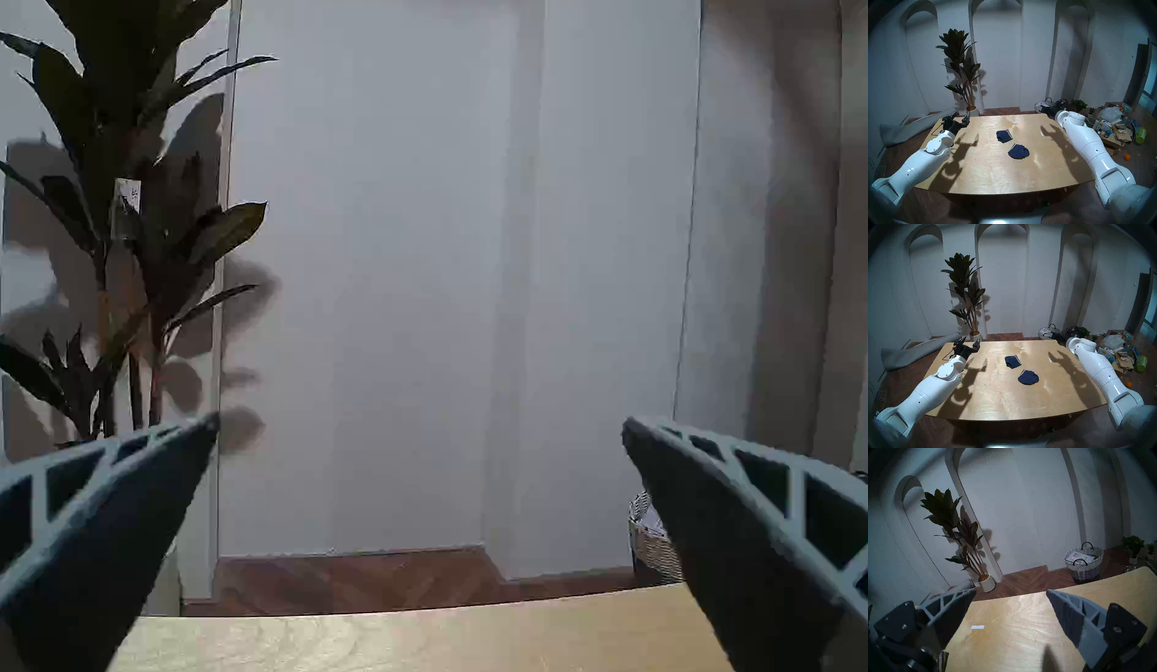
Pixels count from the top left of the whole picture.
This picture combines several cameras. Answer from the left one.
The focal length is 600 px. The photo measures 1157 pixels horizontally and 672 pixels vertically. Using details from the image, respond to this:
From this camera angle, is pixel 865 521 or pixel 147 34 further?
pixel 147 34

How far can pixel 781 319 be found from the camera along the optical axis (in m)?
2.048

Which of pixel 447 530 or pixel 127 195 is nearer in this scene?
pixel 127 195

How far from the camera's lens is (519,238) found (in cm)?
166.8

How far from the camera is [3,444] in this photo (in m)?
1.369

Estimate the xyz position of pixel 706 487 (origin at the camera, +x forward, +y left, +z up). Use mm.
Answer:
(91, -42, -24)

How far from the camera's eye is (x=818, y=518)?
0.080 m

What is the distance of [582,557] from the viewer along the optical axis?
5.992ft

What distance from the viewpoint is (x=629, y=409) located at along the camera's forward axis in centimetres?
176.3

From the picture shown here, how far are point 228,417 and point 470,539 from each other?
0.838 m

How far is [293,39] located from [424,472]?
1.311 m

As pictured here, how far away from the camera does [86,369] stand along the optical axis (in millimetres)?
1155

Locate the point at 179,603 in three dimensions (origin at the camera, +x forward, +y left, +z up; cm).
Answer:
(145.9, 62.4, -67.2)

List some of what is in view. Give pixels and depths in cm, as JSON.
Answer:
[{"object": "little white tag", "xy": [129, 196], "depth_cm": 117.7}]

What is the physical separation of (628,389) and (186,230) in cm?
127.9

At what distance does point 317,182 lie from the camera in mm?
1607

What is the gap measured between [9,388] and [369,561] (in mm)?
1078

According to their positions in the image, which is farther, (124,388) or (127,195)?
(124,388)
